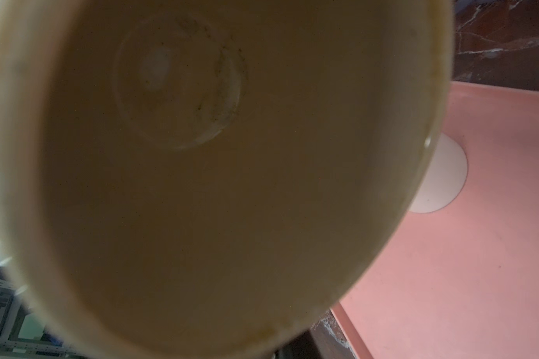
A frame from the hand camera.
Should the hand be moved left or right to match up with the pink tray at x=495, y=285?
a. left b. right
b.
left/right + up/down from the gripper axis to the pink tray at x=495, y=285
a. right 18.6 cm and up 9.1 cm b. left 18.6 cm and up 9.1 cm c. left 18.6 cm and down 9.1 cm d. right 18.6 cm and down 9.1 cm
d.
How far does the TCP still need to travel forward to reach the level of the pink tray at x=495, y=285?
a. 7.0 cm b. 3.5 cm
a.
